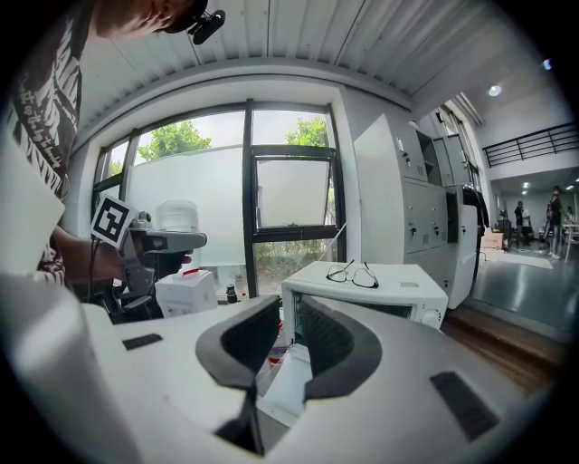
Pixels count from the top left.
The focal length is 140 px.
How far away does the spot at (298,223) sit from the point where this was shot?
1534 mm
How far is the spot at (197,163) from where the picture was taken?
1180 mm
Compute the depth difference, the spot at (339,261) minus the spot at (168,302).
754 mm
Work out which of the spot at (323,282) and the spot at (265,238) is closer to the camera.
The spot at (323,282)
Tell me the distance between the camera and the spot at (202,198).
1191 mm
